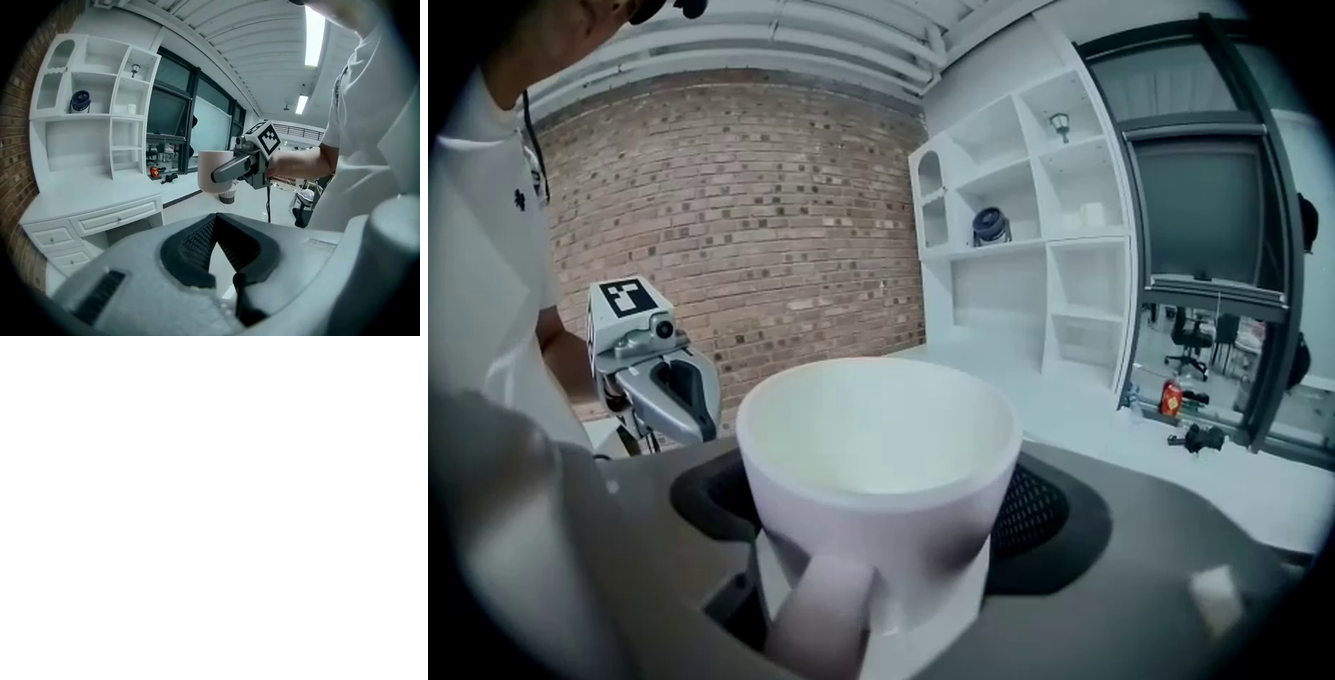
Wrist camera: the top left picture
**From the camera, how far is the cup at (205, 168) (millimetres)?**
208 mm

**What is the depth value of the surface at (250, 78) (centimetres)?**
195.9 cm

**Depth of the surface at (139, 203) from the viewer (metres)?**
0.521 m

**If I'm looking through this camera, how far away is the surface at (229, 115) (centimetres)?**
293.8 cm

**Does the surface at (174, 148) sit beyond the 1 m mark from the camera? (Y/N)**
Y

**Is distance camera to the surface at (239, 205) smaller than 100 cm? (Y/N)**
N

